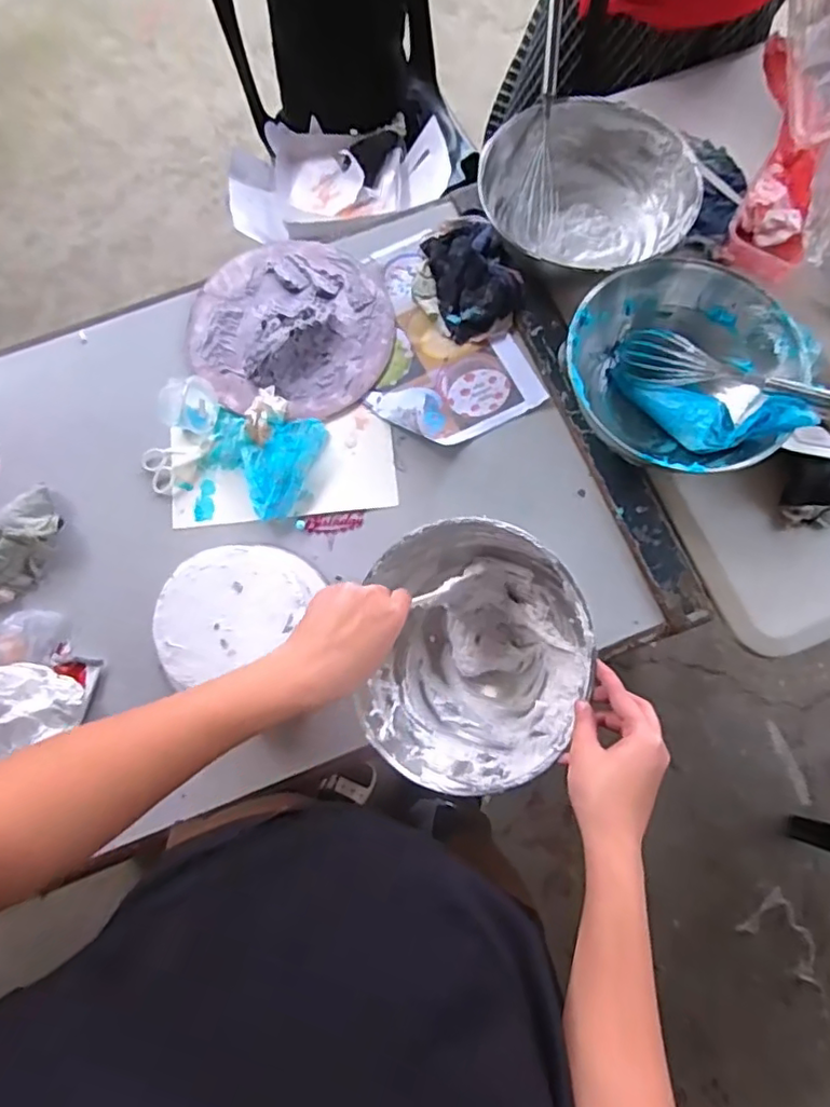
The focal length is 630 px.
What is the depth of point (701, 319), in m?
0.611
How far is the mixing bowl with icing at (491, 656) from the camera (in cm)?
60.3
